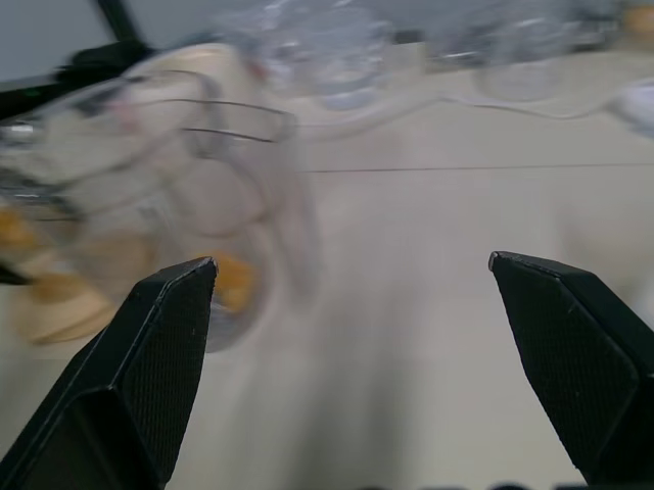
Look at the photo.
Report the depth value at the surface at (x=323, y=312). Give it in cm.
=> 30.9 cm
For the log: distance between the surface at (x=612, y=364) and the surface at (x=351, y=308)? Give it in cm.
=> 24.9 cm
distance camera the surface at (x=351, y=308)
Give it in cm.
=> 30.7 cm
Depth reading at the surface at (x=307, y=471)? Give it in cm.
=> 23.1 cm
Tell me the distance from the camera to the surface at (x=126, y=320). Give it in cm.
=> 6.7 cm
What's the distance between the surface at (x=299, y=448) and the surface at (x=126, y=320)? Give it in cm.
=> 20.6 cm
